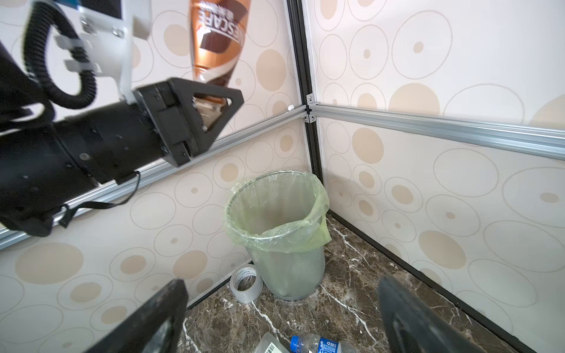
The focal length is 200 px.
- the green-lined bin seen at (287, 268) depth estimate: 50.4 centimetres
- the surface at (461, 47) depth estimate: 32.4 centimetres
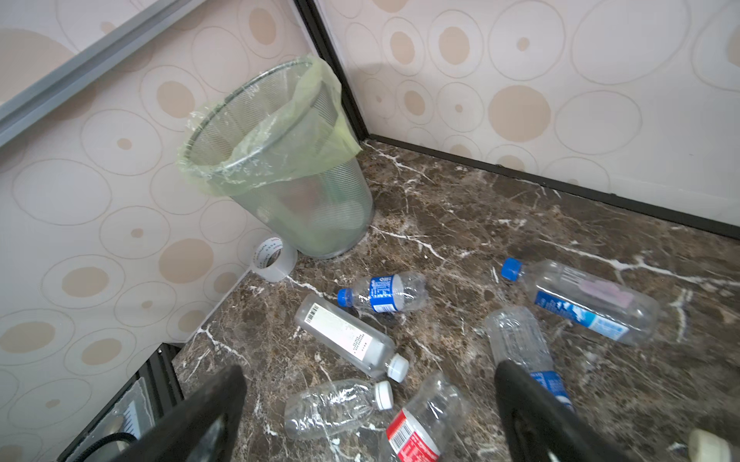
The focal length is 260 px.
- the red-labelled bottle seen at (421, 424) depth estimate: 30.6 centimetres
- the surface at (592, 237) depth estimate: 39.9 centimetres
